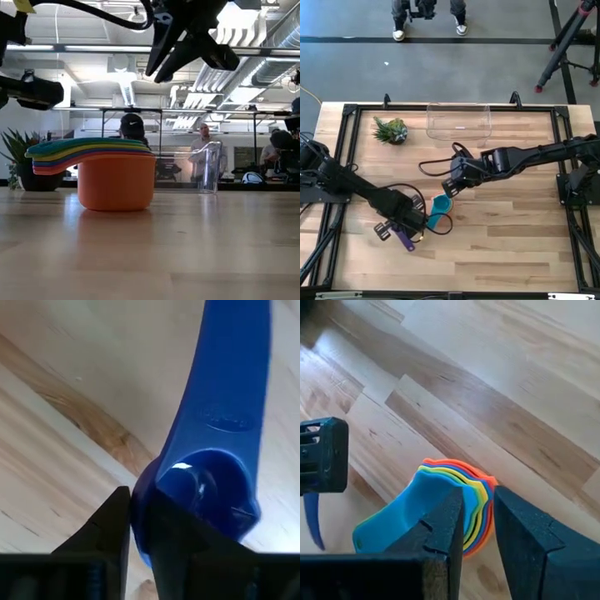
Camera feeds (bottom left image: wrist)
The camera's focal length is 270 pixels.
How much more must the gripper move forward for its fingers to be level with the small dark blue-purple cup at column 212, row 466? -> 0.4 in
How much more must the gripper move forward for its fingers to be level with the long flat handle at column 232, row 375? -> 0.9 in
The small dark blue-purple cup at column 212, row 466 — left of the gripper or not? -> no
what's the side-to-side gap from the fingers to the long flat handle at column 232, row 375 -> 1.6 in right
